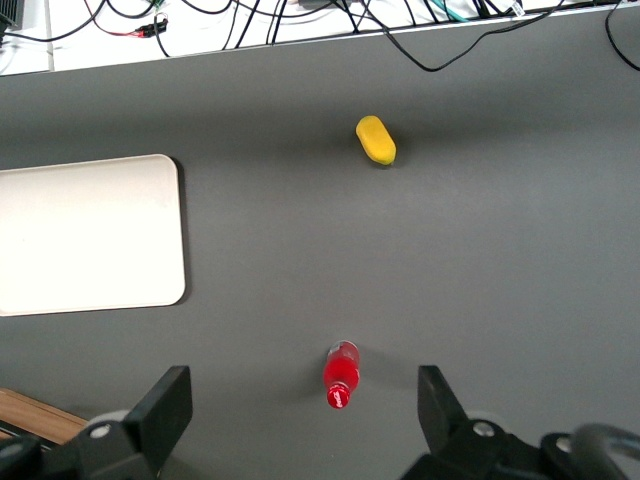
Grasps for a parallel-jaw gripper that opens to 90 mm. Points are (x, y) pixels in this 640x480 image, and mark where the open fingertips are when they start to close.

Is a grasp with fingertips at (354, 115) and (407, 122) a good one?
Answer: No

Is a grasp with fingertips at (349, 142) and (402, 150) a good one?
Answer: Yes

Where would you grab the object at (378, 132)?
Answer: [[358, 154], [391, 135]]

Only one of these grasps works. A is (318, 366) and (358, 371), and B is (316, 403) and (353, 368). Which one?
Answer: B

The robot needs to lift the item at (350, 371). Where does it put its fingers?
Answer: [[320, 380], [360, 383]]

